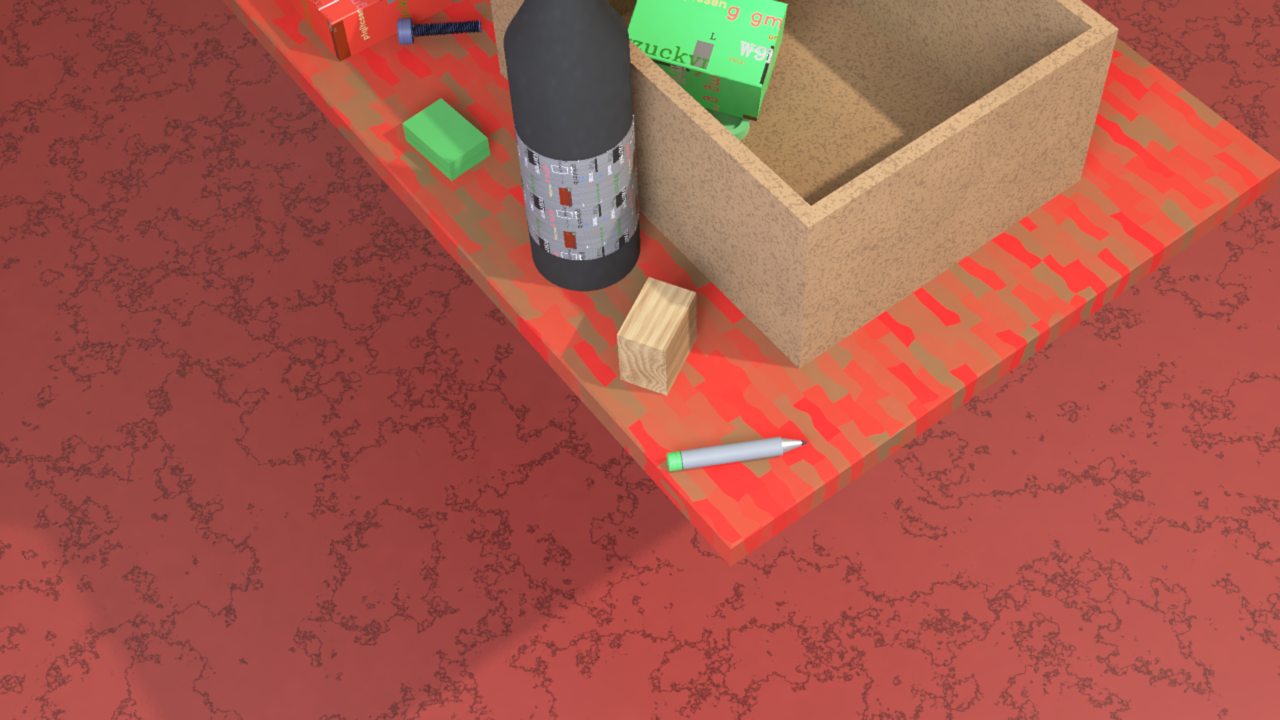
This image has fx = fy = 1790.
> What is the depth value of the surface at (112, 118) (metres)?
2.41 m
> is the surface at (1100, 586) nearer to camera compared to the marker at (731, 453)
no
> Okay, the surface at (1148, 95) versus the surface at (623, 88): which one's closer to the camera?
the surface at (623, 88)
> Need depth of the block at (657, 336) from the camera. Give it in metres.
1.31 m
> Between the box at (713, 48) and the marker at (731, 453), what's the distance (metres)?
0.35 m
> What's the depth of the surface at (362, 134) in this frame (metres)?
1.52 m
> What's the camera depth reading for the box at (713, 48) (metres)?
1.45 m
